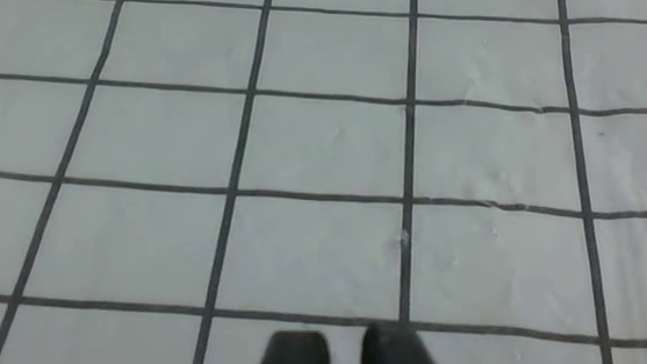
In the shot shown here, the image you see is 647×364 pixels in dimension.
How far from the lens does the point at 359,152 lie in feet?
0.996

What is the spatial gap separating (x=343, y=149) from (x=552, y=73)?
0.073 metres

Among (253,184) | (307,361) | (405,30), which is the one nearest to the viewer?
(307,361)

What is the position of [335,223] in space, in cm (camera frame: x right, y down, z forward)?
(0.3, 1.1, 28.5)

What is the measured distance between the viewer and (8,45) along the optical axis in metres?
0.336

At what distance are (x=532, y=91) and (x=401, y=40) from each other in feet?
0.151

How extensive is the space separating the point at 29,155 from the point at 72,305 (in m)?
0.057

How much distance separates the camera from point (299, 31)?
1.118ft

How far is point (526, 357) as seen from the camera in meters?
0.257

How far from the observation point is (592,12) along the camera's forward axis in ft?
1.142

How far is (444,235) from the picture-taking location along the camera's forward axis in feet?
0.927

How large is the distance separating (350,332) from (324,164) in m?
0.057

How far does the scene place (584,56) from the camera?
33.2 cm

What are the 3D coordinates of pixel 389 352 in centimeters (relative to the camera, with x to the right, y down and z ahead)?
(0.7, 1.8, 11.0)

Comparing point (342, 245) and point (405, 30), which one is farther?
point (405, 30)

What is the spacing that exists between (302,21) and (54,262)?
0.393 ft

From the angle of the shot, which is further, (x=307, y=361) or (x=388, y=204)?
(x=388, y=204)

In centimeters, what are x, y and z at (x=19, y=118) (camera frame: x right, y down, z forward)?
(-9.1, -1.9, 31.3)

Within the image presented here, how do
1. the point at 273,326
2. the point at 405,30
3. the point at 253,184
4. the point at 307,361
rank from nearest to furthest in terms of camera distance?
the point at 307,361 → the point at 273,326 → the point at 253,184 → the point at 405,30

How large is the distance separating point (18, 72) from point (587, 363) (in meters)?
0.191

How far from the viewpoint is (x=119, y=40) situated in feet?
1.110

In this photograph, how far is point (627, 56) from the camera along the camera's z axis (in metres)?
0.332

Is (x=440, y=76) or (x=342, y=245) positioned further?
(x=440, y=76)
